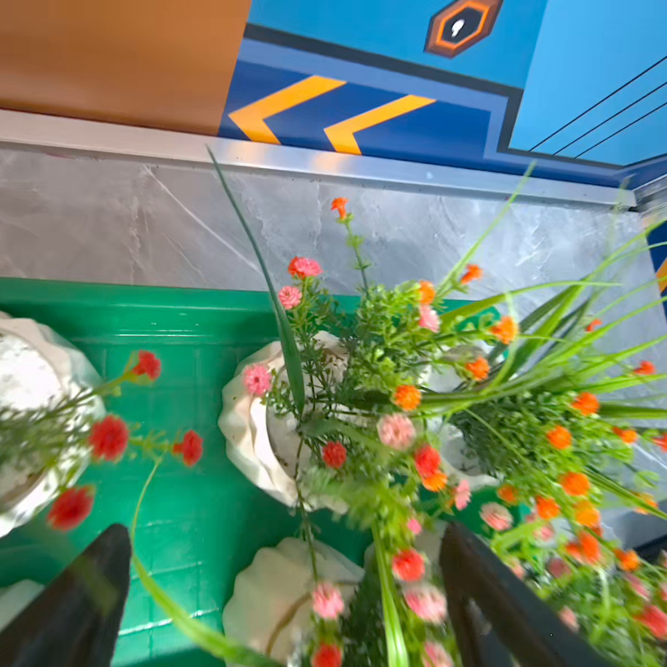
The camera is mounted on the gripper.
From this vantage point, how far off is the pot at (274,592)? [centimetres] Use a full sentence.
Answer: Relative to the camera, the pot at (274,592) sits at a depth of 20.1 cm.
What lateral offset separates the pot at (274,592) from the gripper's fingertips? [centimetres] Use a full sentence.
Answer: Measured left/right from the fingertips, the pot at (274,592) sits 0.8 cm left.
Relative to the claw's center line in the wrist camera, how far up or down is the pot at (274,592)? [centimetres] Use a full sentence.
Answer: In the gripper frame, the vertical correction needed to align with the pot at (274,592) is 11.9 cm down.
